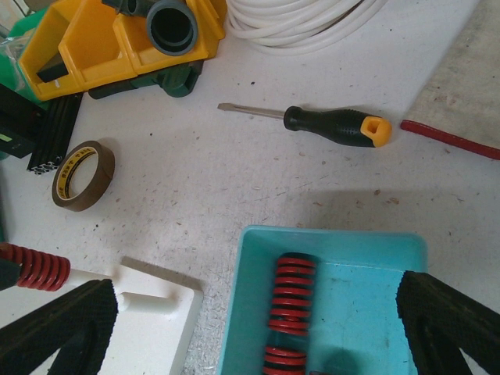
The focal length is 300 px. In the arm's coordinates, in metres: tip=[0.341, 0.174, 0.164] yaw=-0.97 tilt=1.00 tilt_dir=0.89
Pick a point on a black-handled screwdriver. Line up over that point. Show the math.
Black-handled screwdriver: at (346, 126)
Where the gripper would land: (338, 319)
Offset right in the image ≈ 0.030 m
Offset up in the image ≈ 0.144 m
Image right, in the arm's axes = (cos(yaw), sin(yaw)) = (cos(-0.97), sin(-0.97)) = (0.565, -0.825)
Image up, in the arm's axes = (-sin(yaw), cos(yaw)) = (0.825, 0.565)
Move = offset right · image right + offset up · image up = 0.030 · (0.565, -0.825) + 0.144 · (0.825, 0.565) = (0.136, 0.057) m
New position = tip + move = (0.341, 0.174) + (0.136, 0.057) = (0.477, 0.231) m
Length of the move = √(0.136² + 0.057²) = 0.147 m
Lined up to begin with (within 0.02 m)? 0.147 ≥ 0.02, so no
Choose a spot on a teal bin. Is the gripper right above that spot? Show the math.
Teal bin: at (356, 337)
Where the gripper would land: (338, 319)
Offset right in the image ≈ 0.011 m
Offset up in the image ≈ -0.012 m
Image right, in the arm's axes = (cos(yaw), sin(yaw)) = (cos(-0.97), sin(-0.97)) = (0.565, -0.825)
Image up, in the arm's axes = (-sin(yaw), cos(yaw)) = (0.825, 0.565)
Move = offset right · image right + offset up · image up = 0.011 · (0.565, -0.825) + (-0.012) · (0.825, 0.565) = (-0.004, -0.016) m
New position = tip + move = (0.341, 0.174) + (-0.004, -0.016) = (0.337, 0.158) m
Length of the move = √((-0.004)² + (-0.016)²) = 0.016 m
Lined up (within 0.02 m)? 0.016 < 0.02, so yes
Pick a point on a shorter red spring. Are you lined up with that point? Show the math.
Shorter red spring: at (44, 271)
Where the gripper would land: (338, 319)
Offset right in the image ≈ -0.190 m
Offset up in the image ≈ 0.030 m
Image right, in the arm's axes = (cos(yaw), sin(yaw)) = (cos(-0.97), sin(-0.97)) = (0.565, -0.825)
Image up, in the arm's axes = (-sin(yaw), cos(yaw)) = (0.825, 0.565)
Move = offset right · image right + offset up · image up = -0.190 · (0.565, -0.825) + 0.030 · (0.825, 0.565) = (-0.083, 0.174) m
New position = tip + move = (0.341, 0.174) + (-0.083, 0.174) = (0.258, 0.348) m
Length of the move = √((-0.083)² + 0.174²) = 0.193 m
Lined up (within 0.02 m)? 0.193 ≥ 0.02, so no
